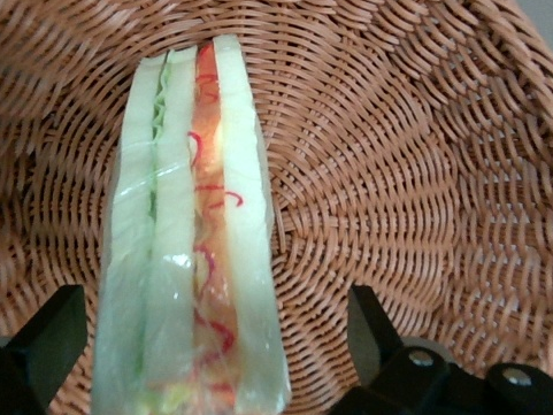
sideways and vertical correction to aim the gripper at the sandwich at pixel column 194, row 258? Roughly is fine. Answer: left: 0 cm, up: 3 cm
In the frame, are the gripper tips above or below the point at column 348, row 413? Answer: above
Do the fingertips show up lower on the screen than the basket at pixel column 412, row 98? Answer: yes
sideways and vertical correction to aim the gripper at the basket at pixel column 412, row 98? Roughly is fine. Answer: right: 9 cm, up: 7 cm
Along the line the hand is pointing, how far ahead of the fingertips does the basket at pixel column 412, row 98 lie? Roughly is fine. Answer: about 7 cm
